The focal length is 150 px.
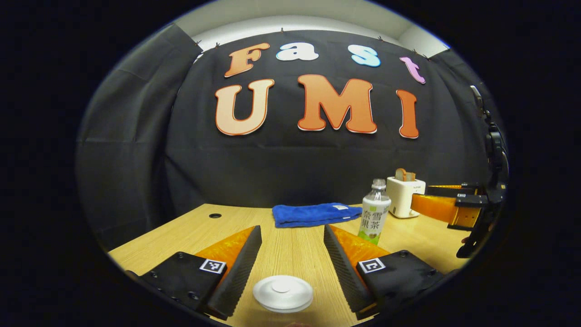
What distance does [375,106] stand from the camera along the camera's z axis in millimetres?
547

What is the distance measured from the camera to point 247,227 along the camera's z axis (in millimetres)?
476

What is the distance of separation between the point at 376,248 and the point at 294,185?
575 mm

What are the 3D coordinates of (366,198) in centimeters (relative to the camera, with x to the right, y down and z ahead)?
(15.0, 7.4, 25.2)

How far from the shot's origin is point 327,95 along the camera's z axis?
59.4 cm

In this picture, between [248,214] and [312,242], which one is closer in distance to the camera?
[312,242]

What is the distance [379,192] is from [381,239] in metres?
0.244

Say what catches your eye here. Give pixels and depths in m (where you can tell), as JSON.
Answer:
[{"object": "white lid", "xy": [283, 293]}, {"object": "folded blue towel", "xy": [313, 213], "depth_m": 0.534}]

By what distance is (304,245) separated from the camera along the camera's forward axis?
37.2 cm

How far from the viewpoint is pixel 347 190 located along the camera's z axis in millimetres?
629

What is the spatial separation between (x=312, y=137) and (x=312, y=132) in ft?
0.091

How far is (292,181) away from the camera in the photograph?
0.654 meters

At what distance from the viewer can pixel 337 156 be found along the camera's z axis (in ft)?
2.002

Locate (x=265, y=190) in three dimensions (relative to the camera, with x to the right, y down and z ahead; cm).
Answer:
(-11.9, 13.1, 66.9)

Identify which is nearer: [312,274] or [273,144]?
[312,274]

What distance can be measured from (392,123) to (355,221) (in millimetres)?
532

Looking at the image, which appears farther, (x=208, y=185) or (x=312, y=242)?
(x=208, y=185)

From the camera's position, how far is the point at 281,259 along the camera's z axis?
30.3cm
